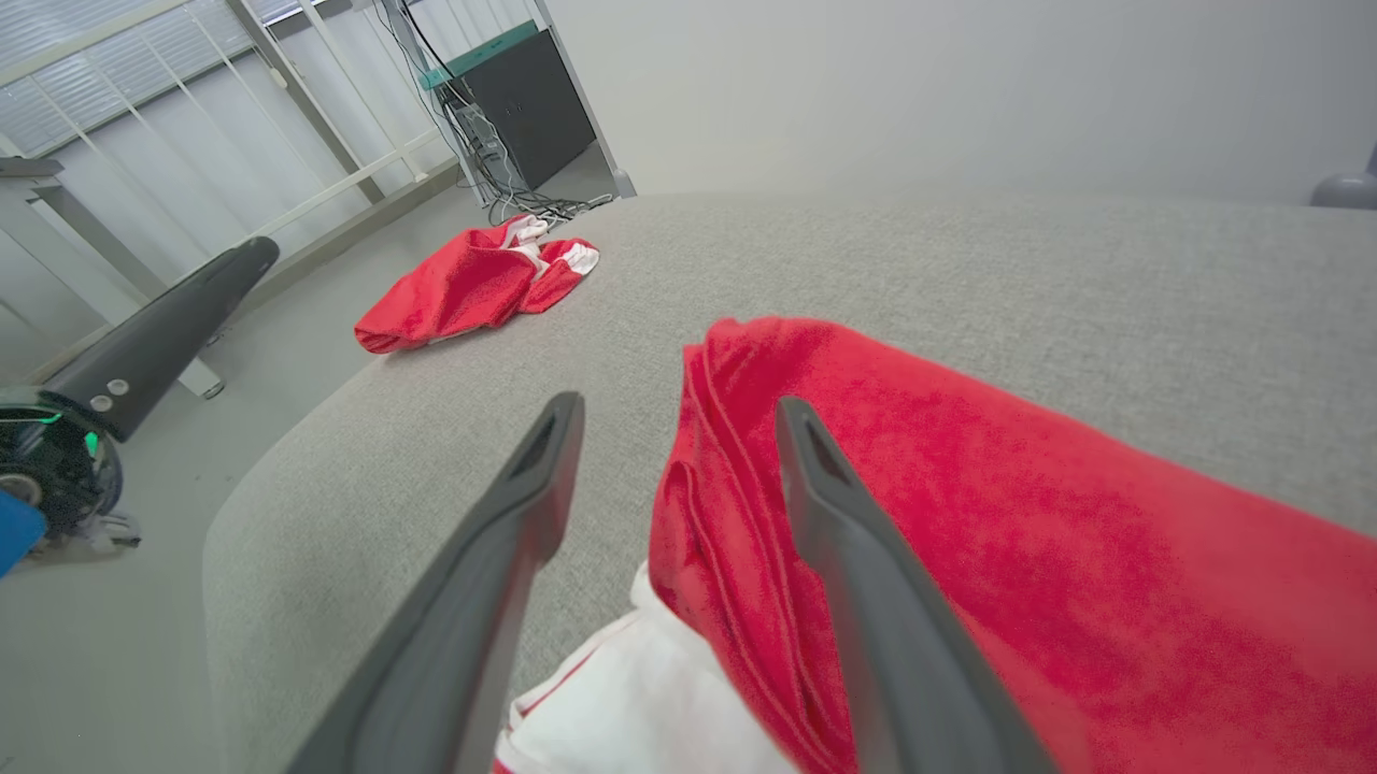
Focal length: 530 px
### For a two-finger grasp, how wide is the red garment seen at (495, 275)? Give it in centimetres. Round it. Leave out the unit.
7

### real length of the red garment seen at (495, 275)? Give it in centimetres. Round it. Leave out the unit.
18

### From the camera, how far is the red garment seen at (495, 275)? Give it in centimetres. Round it. Leave out the unit.
39

